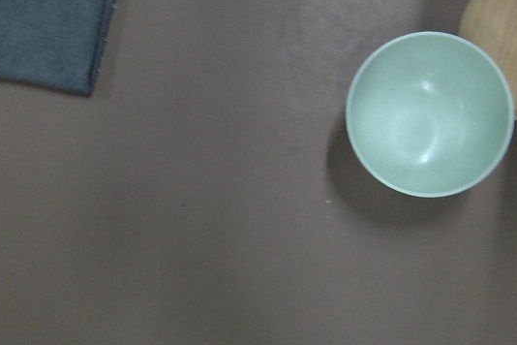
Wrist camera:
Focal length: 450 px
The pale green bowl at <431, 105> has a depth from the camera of 405 millimetres.
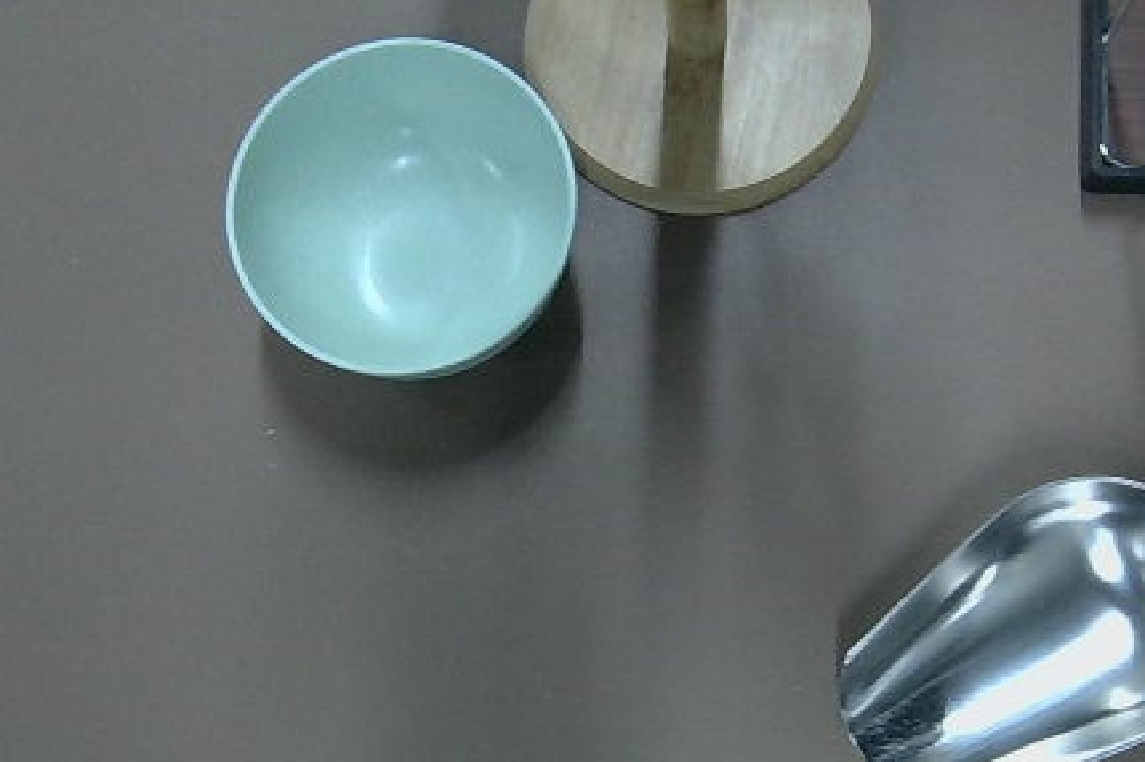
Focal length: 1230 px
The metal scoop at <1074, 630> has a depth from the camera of 458 millimetres.
